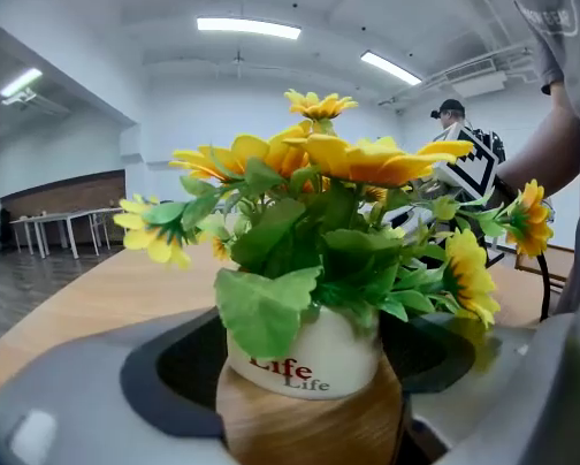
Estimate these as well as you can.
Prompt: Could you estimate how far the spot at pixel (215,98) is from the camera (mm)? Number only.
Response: 2450

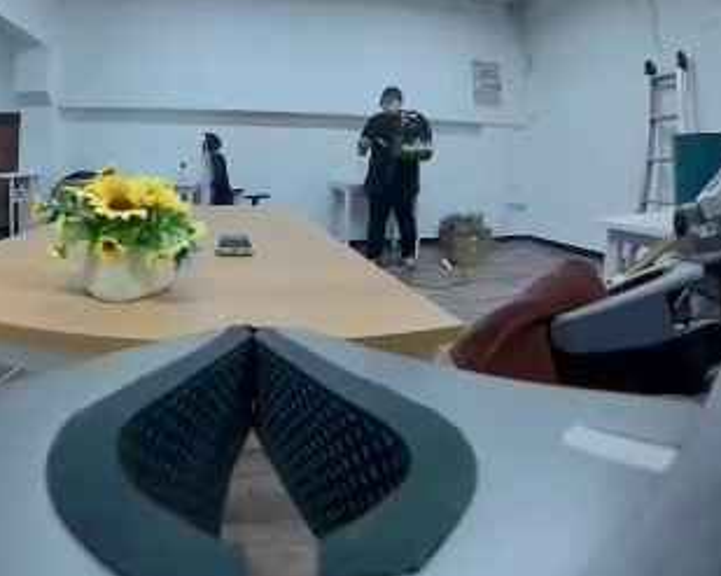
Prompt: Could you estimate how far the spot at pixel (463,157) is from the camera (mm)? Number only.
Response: 4079

